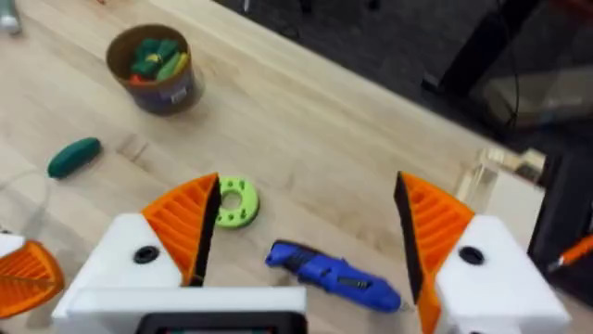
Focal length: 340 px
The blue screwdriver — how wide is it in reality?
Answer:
About 4.9 cm
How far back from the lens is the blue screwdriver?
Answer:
About 48.8 cm
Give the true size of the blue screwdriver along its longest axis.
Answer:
About 20.1 cm
